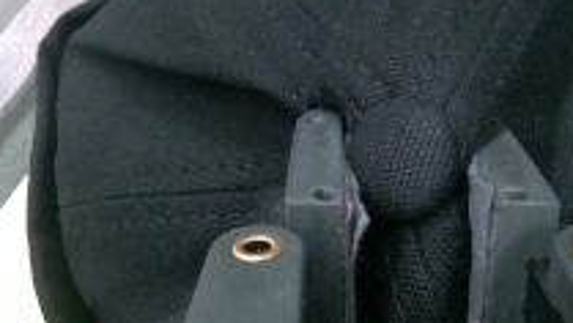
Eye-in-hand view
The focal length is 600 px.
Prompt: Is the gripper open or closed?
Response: Open

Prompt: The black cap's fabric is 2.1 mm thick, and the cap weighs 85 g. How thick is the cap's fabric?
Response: 2.1 mm

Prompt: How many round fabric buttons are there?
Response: One

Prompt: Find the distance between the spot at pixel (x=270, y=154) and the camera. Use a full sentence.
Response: Judging by eye, the spot at pixel (x=270, y=154) is 4.5 inches from the camera.

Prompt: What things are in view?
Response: A black cap and gripper fingers

